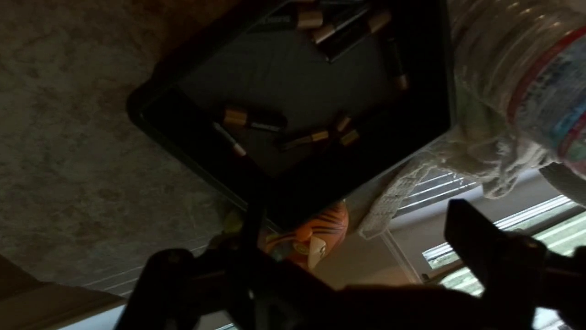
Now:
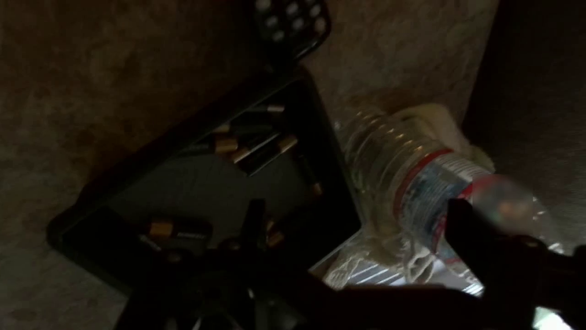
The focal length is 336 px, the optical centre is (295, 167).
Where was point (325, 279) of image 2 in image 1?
[391, 186]
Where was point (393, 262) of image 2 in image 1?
[478, 170]
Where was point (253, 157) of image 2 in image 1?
[337, 37]
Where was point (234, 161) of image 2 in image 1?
[316, 41]
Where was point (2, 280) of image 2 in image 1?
[87, 160]
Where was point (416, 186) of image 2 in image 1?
[554, 70]
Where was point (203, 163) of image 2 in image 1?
[281, 43]
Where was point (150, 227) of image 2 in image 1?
[224, 115]
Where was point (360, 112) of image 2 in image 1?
out of view
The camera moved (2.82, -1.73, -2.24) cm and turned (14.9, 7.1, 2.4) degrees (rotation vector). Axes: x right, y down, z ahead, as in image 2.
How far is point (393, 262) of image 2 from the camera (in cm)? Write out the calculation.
Match in image 1: (478, 170)
Lens distortion: small
Without the rotation = (478, 170) rotated by (-14.9, -7.1, -2.4) degrees = (434, 250)
Parallax in x = 434 - 393 = 41 px
Pixels from centre = 434 - 295 = 139 px
Depth = (focal length * move right - pixels from centre * move ahead) / parallax = (336 * 2.82 - 139 * (-2.24)) / 41 = (947.52 - (-311.36)) / 41 = 1258.88 / 41 = 30.7 cm
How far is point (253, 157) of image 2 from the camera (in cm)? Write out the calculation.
Match in image 1: (337, 37)
Lens distortion: small
Without the rotation = (337, 37) rotated by (-14.9, -7.1, -2.4) degrees = (290, 130)
Parallax in x = 290 - 253 = 37 px
Pixels from centre = 290 - 295 = -5 px
Depth = (focal length * move right - pixels from centre * move ahead) / parallax = (336 * 2.82 - (-5) * (-2.24)) / 37 = (947.52 - 11.2) / 37 = 936.32 / 37 = 25.3 cm
